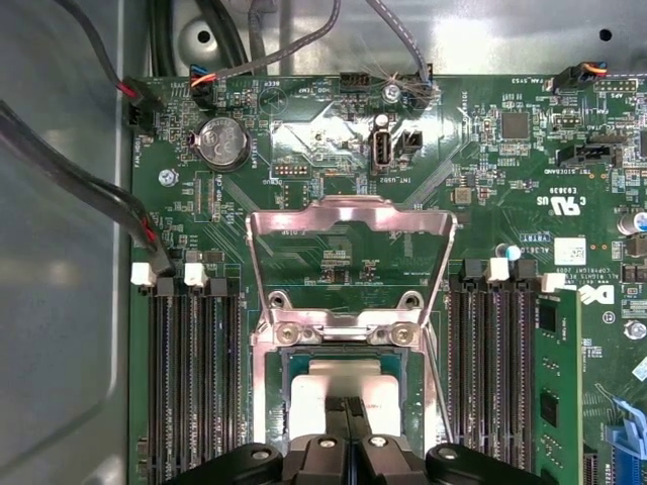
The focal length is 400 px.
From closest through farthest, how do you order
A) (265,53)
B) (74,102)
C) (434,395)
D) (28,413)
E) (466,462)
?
1. (466,462)
2. (28,413)
3. (74,102)
4. (434,395)
5. (265,53)

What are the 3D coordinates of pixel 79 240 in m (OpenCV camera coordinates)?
(-0.086, -0.002, 0.140)

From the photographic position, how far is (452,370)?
16.3cm

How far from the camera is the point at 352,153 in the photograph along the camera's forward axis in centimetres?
16.8

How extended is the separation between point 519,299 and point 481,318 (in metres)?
0.017

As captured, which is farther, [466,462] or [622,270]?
[622,270]

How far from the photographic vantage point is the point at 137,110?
160 millimetres

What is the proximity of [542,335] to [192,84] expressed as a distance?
0.166 meters

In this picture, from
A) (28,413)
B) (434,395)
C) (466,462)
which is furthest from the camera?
(434,395)

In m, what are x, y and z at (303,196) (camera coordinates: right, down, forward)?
(-0.008, -0.021, 0.169)

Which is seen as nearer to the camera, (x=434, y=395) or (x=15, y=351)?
(x=15, y=351)

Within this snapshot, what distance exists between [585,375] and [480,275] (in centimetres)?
6.9

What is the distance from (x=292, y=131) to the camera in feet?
0.555

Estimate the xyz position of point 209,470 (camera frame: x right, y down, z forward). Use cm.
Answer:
(-2.6, 5.1, 9.0)

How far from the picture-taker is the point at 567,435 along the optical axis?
13.7 centimetres

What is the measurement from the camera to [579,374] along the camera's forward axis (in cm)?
13.3

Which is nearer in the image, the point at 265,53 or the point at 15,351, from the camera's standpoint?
the point at 15,351

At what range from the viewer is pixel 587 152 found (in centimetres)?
15.8

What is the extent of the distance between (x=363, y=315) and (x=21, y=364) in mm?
114

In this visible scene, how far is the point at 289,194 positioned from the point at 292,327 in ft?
0.181

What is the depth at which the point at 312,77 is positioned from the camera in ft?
0.557

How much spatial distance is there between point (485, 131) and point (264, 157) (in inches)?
3.70

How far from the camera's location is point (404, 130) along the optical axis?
0.529 feet
